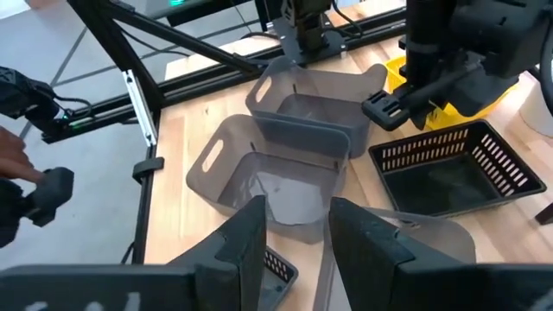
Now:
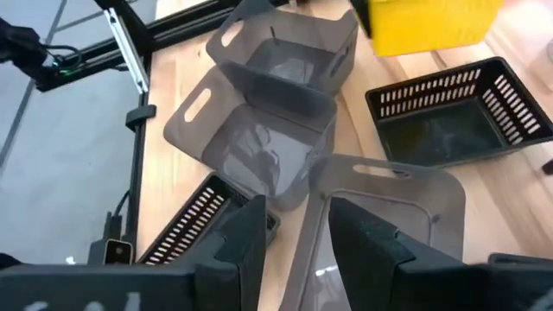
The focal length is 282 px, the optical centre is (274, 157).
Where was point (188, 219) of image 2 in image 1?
hidden
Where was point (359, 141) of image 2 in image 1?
[364, 193]
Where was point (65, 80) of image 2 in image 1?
[73, 133]
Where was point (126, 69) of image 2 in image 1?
[135, 123]
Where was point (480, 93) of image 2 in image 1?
[470, 150]
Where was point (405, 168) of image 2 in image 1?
[412, 218]
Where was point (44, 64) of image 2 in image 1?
[56, 117]
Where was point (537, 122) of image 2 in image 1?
[524, 176]
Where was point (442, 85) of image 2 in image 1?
[436, 143]
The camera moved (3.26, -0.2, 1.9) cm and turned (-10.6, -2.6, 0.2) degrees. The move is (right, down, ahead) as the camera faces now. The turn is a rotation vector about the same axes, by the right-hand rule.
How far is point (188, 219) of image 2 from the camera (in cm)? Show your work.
Same point in image 1: hidden, so can't triangulate
Depth ≈ 35.2 cm
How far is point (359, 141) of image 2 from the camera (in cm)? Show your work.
Same point in image 1: (364, 193)
Lens distortion: small
Without the rotation = (364, 193) rotated by (10.6, 2.6, -0.2) degrees = (378, 140)
Disparity in x = 378 - 359 = 19 px
Pixels from centre = 378 - 274 = 104 px
Depth = (focal length * move right - pixels from centre * move ahead) / disparity = (282 * 3.26 - 104 * 1.9) / 19 = (919.32 - 197.6) / 19 = 721.72 / 19 = 38.0 cm
